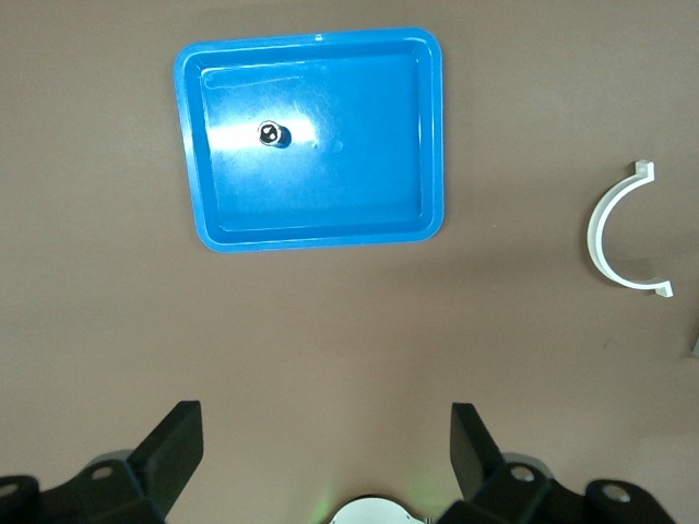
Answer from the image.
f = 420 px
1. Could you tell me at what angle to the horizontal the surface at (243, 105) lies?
About 0°.
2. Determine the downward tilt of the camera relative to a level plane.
About 76°.
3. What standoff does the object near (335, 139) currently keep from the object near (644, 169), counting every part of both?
About 20.8cm.
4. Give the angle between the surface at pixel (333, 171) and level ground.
About 0°.
